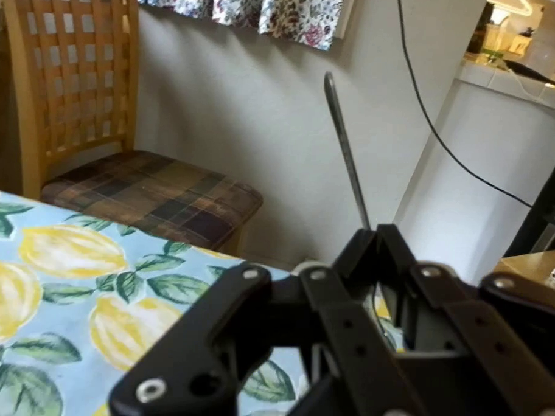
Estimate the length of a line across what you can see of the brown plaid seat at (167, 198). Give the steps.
Physical span ≈ 45.0 cm
Opposite edges: (72, 169), (247, 222)
Span in pixels = √((247 - 72)² + (222 - 169)²) = 183 px
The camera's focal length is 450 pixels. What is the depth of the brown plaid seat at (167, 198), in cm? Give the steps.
Distance = focal length × physical span / span in pixels = 450 × 45.0 / 183 = 110.7 cm
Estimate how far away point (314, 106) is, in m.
1.308
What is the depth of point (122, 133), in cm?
126.6
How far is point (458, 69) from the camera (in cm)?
121.9
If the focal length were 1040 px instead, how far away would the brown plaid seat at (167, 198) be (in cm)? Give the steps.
Distance = focal length × physical span / span in pixels = 1040 × 45.0 / 183 = 255.7 cm
